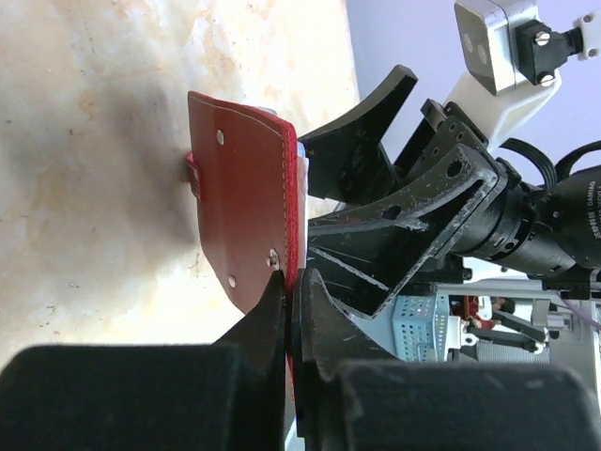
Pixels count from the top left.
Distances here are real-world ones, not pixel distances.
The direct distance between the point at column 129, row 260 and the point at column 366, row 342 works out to 17.5 cm.
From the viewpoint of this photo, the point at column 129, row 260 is 22.4 cm away.
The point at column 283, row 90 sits 40.4 cm from the camera.
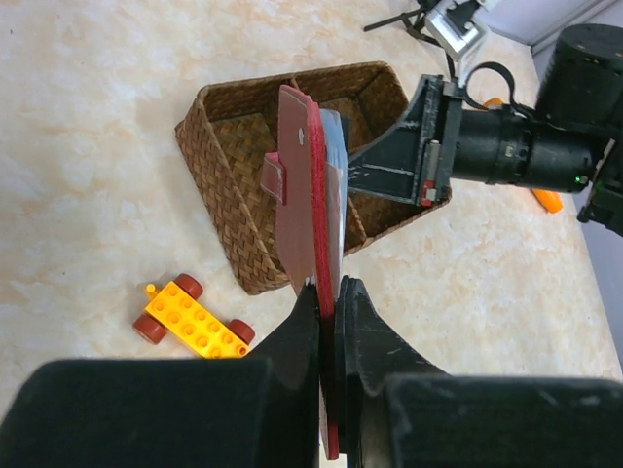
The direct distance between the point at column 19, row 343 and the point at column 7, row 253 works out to 7.2 cm.
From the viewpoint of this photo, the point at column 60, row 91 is 39.5 cm away.
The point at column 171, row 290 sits 36.7 cm from the camera.
